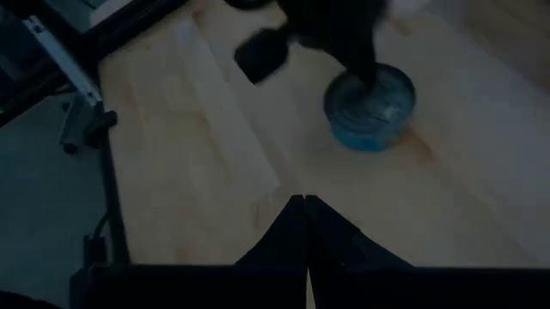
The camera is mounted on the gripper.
Query: Quick one: pixel (12, 116) nearer the lens than pixel (41, 130)? Answer yes or no.
Result: yes
Query: From the camera, how far is pixel (180, 32)? [metres]
Result: 0.480
Query: Judging by depth only, is pixel (196, 19) nearer to the viewer than pixel (430, 225)? Answer yes or no.
Result: no
Query: depth from camera for pixel (434, 119)
[metres]
Result: 0.275
